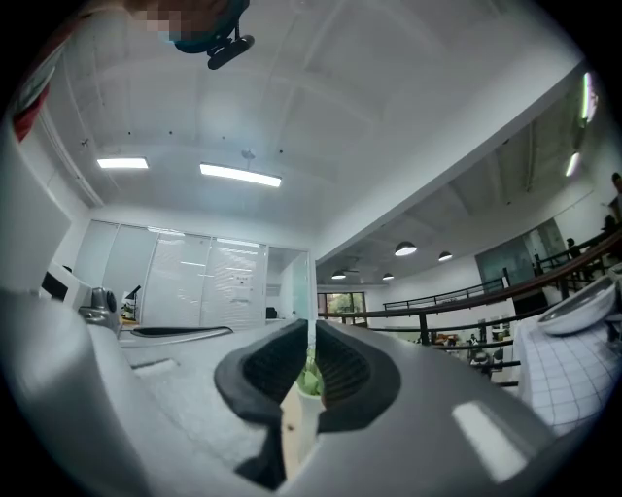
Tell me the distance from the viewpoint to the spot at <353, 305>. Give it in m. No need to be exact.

approx. 7.70 m

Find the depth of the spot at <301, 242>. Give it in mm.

approx. 3478 mm

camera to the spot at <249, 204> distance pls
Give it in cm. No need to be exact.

approx. 328 cm

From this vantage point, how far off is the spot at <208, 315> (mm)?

approx. 2063 mm

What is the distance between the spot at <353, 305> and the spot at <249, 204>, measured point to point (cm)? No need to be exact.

approx. 720 cm

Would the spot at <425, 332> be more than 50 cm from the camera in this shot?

yes

